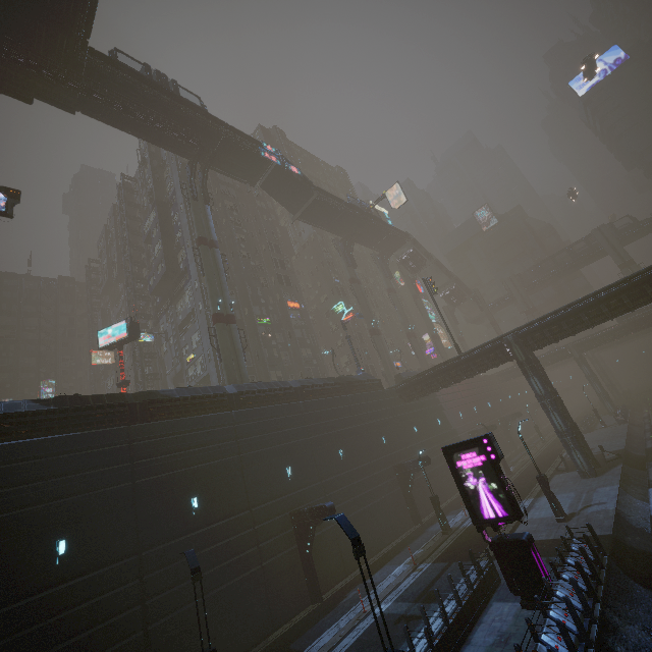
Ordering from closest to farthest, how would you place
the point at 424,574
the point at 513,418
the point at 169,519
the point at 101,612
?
1. the point at 101,612
2. the point at 169,519
3. the point at 424,574
4. the point at 513,418

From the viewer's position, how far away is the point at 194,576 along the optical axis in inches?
481

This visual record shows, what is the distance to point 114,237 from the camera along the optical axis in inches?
2329

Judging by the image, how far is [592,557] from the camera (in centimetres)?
1335

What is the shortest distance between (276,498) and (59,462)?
12.0 meters

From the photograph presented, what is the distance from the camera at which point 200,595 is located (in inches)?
622

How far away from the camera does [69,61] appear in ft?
84.9

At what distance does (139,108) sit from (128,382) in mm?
24852

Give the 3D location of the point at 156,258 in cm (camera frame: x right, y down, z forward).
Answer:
(-2255, -901, 4334)

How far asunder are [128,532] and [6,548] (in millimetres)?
4236

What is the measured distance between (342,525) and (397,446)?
24.5 m

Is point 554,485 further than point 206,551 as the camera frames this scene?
Yes

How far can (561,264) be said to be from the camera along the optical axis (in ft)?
215

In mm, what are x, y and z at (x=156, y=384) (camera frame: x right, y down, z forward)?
(-23170, 8002, 44531)

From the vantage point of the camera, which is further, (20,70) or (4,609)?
(20,70)

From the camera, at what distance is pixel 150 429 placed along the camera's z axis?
17.8 meters

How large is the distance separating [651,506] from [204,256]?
37101 mm

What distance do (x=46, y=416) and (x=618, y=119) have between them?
106617 mm

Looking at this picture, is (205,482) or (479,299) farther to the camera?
(479,299)

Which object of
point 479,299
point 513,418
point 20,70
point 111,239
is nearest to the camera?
point 20,70

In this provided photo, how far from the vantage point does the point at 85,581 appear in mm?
13453

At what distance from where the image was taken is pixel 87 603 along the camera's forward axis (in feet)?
43.4

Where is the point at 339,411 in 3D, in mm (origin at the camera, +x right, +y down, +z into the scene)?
(1197, 7404, 28375)
